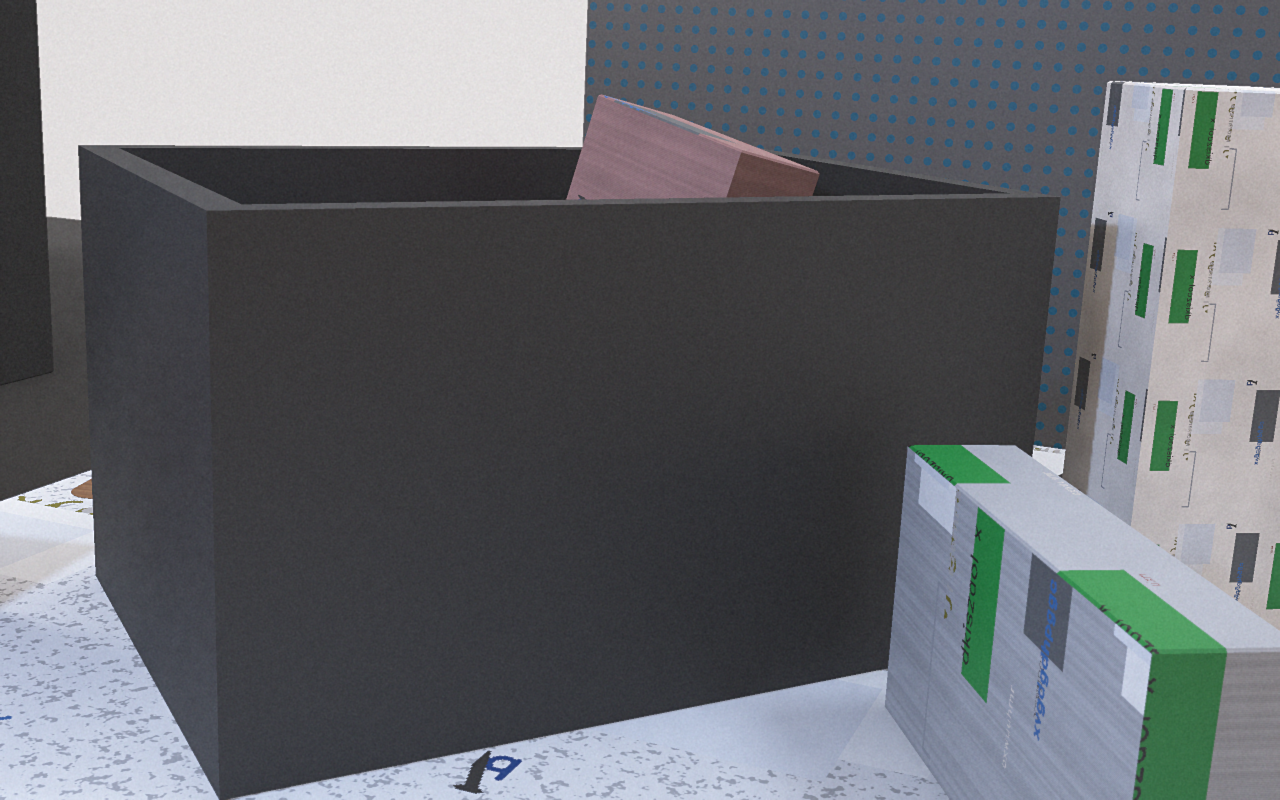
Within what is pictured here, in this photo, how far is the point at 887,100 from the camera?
1160 millimetres

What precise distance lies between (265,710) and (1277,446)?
36.4 cm

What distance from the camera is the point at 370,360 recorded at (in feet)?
1.420

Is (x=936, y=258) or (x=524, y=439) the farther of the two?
(x=936, y=258)

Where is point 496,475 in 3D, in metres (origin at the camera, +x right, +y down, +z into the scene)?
(-0.043, 0.023, 0.461)

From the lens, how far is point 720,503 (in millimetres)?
503

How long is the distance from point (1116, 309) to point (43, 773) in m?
0.396

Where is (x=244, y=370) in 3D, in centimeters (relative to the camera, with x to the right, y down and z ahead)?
(-10.7, -0.8, 41.6)

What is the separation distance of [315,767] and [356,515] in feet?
0.255

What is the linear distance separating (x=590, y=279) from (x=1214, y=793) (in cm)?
22.3

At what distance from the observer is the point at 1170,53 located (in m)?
1.077

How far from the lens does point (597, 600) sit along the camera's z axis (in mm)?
488

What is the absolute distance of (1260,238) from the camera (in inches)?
21.02

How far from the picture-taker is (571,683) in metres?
0.491

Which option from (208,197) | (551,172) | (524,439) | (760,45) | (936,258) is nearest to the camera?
(208,197)

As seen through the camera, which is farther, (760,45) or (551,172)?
(760,45)

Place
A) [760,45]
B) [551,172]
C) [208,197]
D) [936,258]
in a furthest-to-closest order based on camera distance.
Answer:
1. [760,45]
2. [551,172]
3. [936,258]
4. [208,197]

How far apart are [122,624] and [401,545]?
171mm

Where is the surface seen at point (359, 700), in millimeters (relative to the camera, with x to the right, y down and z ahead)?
(-83, 89, 456)

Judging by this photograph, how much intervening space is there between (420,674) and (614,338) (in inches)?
4.63

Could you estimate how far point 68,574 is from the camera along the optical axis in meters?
0.612

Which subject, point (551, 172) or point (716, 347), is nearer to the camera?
point (716, 347)

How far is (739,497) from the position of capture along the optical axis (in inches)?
19.93
